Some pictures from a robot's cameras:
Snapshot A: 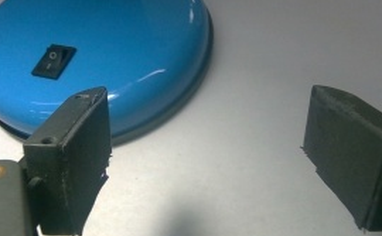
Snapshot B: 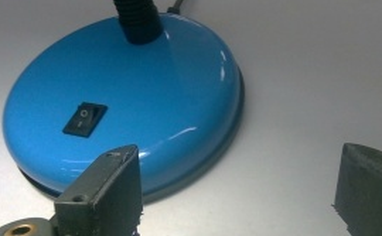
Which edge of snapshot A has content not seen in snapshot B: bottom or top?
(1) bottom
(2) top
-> 1
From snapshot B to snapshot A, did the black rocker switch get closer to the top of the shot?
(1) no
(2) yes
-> 2
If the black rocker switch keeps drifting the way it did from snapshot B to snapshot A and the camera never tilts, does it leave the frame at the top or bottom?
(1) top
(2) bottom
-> 1
